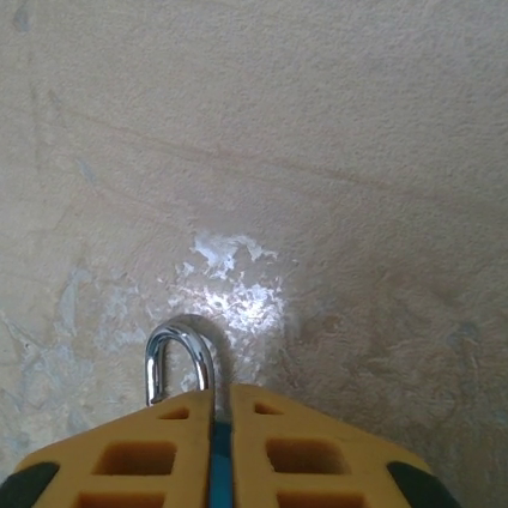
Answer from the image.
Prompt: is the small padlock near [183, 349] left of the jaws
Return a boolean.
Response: true

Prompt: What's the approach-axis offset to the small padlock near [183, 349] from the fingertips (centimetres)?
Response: 2.2

